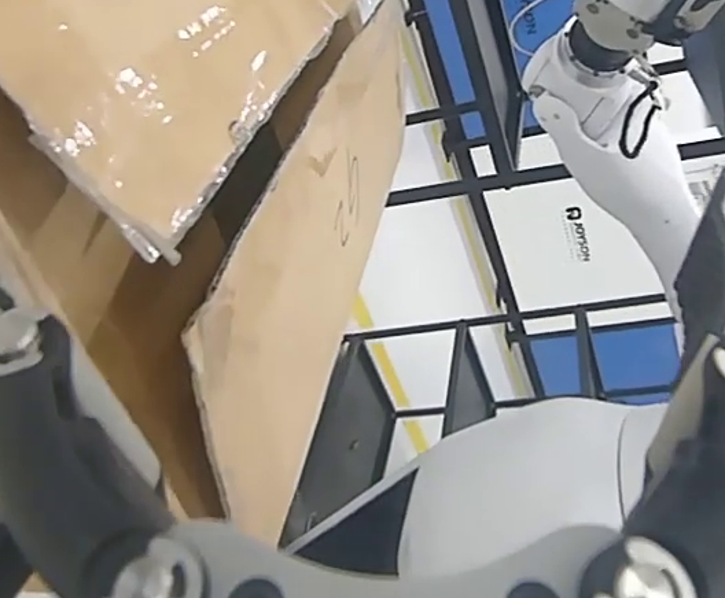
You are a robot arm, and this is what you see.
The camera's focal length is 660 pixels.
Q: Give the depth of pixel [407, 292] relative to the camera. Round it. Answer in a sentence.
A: From where the picture was taken, pixel [407, 292] is about 2.86 metres away.
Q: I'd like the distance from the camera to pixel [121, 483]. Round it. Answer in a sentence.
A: The depth of pixel [121, 483] is 0.08 metres.
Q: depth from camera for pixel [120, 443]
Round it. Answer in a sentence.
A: The camera depth at pixel [120, 443] is 0.09 metres.
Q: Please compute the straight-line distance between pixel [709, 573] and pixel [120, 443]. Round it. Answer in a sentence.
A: Going straight from pixel [709, 573] to pixel [120, 443] covers 0.07 metres.
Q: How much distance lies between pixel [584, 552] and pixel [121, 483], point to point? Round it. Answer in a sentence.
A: Measured in 3D, the distance from pixel [584, 552] to pixel [121, 483] is 0.05 metres.
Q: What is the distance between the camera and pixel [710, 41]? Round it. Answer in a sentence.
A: Looking through the camera, pixel [710, 41] is about 0.87 metres away.
